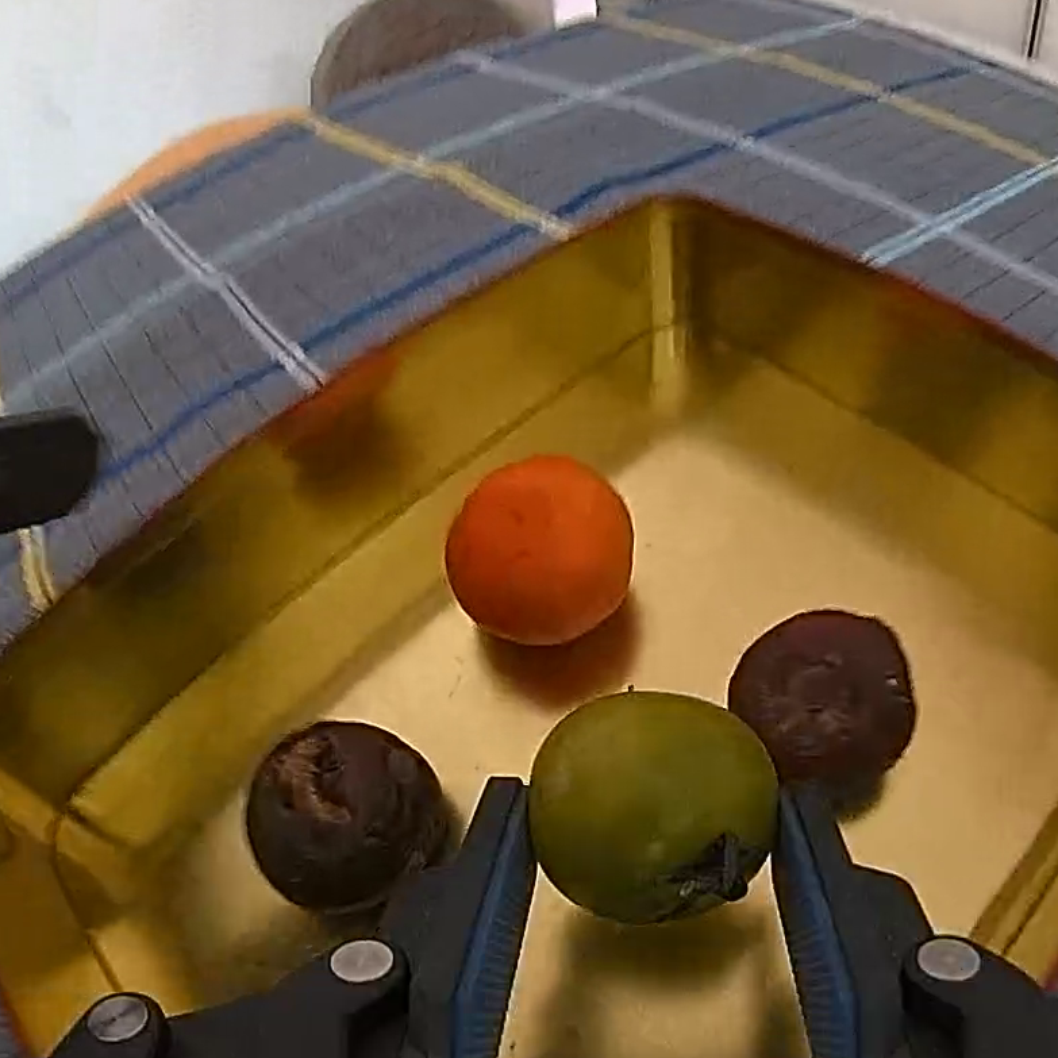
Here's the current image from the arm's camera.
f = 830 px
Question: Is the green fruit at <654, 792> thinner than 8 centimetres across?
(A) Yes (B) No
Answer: (A)

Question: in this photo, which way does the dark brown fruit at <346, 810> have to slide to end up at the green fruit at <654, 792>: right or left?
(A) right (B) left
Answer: (A)

